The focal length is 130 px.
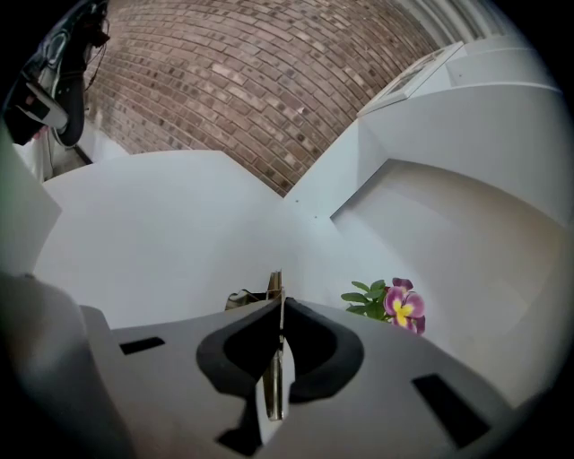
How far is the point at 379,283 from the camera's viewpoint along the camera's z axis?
6.05 inches

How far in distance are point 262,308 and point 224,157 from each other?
1.899ft

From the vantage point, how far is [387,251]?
37.4 cm

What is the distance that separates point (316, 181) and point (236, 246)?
49.9 cm

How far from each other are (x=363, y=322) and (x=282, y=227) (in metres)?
0.317

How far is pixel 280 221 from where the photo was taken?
386 millimetres

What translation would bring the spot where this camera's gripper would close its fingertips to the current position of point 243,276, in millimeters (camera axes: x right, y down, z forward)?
(-47, 3, 61)

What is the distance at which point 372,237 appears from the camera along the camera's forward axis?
0.452m

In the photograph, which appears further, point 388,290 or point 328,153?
point 328,153

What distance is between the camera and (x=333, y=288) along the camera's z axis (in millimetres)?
303

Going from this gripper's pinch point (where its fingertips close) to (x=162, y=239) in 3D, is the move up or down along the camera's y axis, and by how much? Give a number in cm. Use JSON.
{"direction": "up", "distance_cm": 4.6}

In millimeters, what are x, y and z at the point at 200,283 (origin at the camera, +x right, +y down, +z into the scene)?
(-87, 52, 121)

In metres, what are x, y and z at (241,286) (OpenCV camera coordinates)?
(-0.053, 0.065, 0.154)

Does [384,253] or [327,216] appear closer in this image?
[384,253]

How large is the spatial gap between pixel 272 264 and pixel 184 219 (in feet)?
0.499

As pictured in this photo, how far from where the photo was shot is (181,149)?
0.578m

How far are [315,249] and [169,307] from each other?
1.227 feet

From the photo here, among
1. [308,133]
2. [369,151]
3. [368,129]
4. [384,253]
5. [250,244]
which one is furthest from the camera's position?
[308,133]

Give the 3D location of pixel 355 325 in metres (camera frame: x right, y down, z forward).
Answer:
(0.039, 0.052, 0.062)

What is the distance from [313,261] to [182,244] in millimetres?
286

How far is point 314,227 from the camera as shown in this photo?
1.999 ft

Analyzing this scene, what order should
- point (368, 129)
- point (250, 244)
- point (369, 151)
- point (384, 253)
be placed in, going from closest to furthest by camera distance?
point (250, 244) → point (384, 253) → point (368, 129) → point (369, 151)

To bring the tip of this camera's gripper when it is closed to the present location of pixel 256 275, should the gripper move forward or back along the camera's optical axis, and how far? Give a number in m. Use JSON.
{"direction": "forward", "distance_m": 0.078}

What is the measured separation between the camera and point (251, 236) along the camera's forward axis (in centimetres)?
24.5

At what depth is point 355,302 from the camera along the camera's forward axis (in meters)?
0.154

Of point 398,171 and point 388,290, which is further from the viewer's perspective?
point 398,171

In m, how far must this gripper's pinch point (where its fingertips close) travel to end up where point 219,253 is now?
0.103
